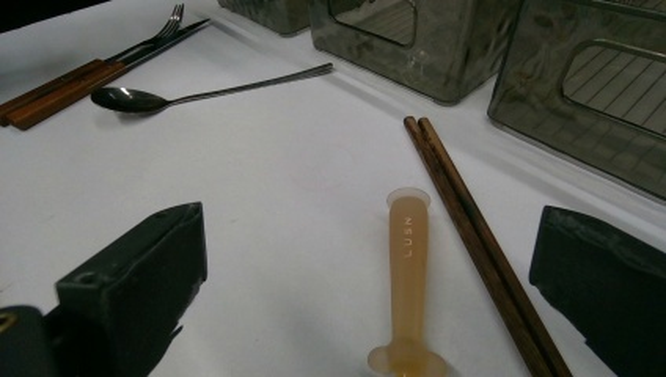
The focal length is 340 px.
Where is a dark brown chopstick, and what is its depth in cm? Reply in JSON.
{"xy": [528, 332], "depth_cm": 12.7}
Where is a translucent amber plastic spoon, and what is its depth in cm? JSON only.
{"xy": [402, 358], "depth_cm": 12.0}
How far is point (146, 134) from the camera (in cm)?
24.6
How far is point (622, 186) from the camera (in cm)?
17.0
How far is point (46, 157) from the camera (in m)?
0.240
